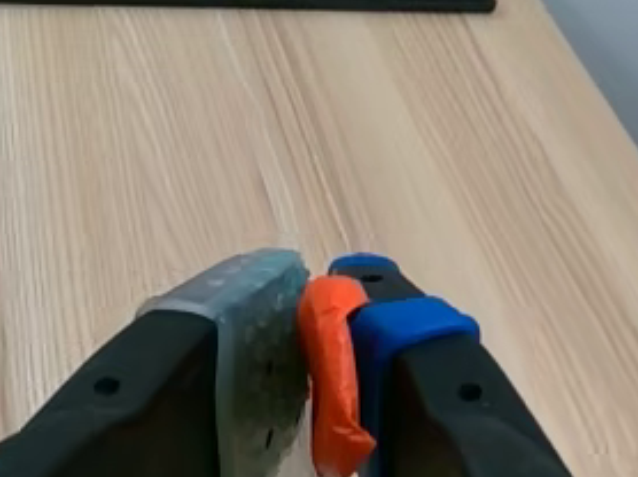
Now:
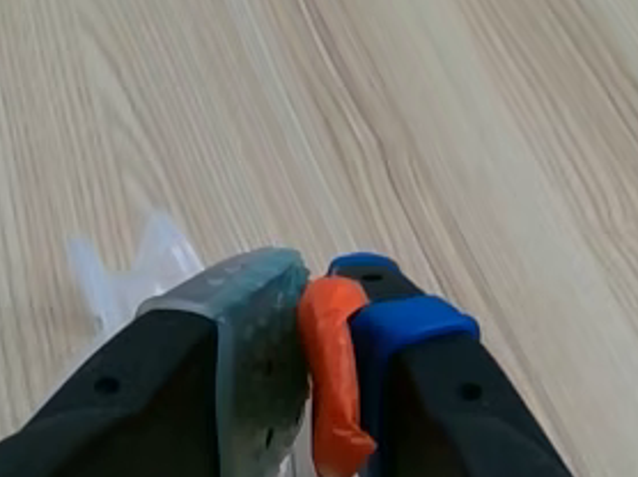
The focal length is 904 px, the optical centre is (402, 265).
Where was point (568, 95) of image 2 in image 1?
[574, 339]
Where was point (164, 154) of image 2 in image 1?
hidden
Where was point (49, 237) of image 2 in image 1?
hidden
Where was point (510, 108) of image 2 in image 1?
[524, 352]
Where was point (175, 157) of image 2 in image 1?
hidden
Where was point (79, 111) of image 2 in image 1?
hidden
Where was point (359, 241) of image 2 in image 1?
hidden
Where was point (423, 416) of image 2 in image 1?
on the gripper
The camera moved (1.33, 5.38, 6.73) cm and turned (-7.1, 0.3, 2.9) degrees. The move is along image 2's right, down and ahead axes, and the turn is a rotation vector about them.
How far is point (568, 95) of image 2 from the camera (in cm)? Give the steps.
Match in image 1: (574, 339)
Lens distortion: small
Corrected for the turn = (574, 339) rotated by (7.1, -0.3, -2.9) degrees = (569, 218)
Shift in y = 218 - 95 = 123 px
Pixels from centre = 218 - 265 = -47 px
Depth = (focal length * move down - pixels from centre * move ahead) / shift = (904 * 5.38 - (-47) * 6.73) / 123 = (4863.52 - (-316.31)) / 123 = 5179.83 / 123 = 42.1 cm
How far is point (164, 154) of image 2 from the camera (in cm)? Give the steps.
Match in image 1: hidden, so can't triangulate
Depth ~ 35.0 cm
